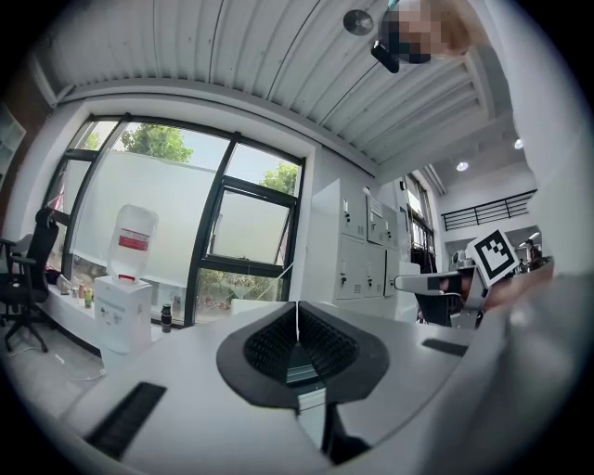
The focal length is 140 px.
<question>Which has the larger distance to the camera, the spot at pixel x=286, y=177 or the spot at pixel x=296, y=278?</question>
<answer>the spot at pixel x=286, y=177</answer>
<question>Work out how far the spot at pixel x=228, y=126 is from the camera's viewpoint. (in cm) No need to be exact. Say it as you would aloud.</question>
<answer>one hundred thirty-seven centimetres</answer>
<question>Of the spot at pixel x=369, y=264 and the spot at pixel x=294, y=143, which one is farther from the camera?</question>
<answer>the spot at pixel x=294, y=143</answer>
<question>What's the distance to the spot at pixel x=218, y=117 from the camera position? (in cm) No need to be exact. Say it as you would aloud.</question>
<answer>one hundred twenty-two centimetres</answer>
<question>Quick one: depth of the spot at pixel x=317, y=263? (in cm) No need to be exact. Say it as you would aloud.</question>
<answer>one hundred eight centimetres</answer>
